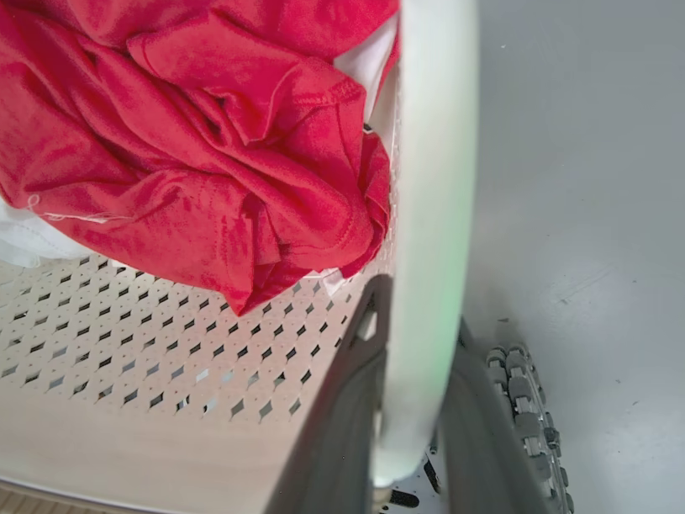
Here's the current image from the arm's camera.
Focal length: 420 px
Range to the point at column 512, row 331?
Approx. 342 millimeters.

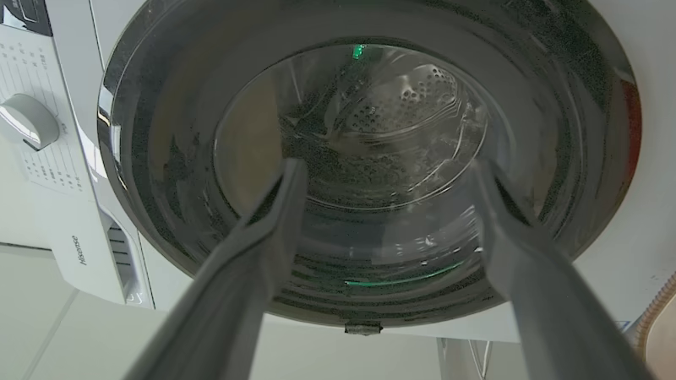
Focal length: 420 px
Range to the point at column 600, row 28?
Approx. 282 millimeters.

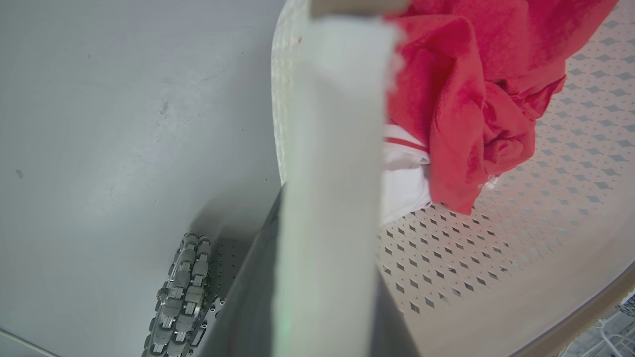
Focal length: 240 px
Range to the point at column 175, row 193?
Approx. 395 millimeters.

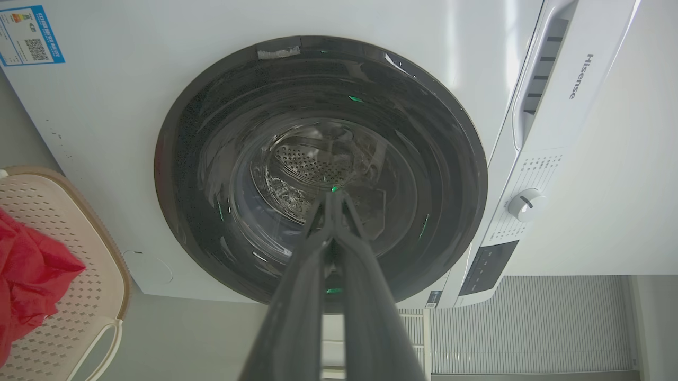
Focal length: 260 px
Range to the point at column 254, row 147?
Approx. 400 millimeters.

